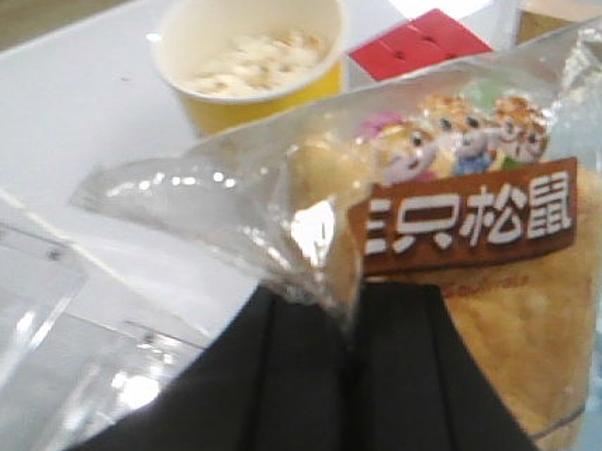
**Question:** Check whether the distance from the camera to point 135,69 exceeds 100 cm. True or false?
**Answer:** false

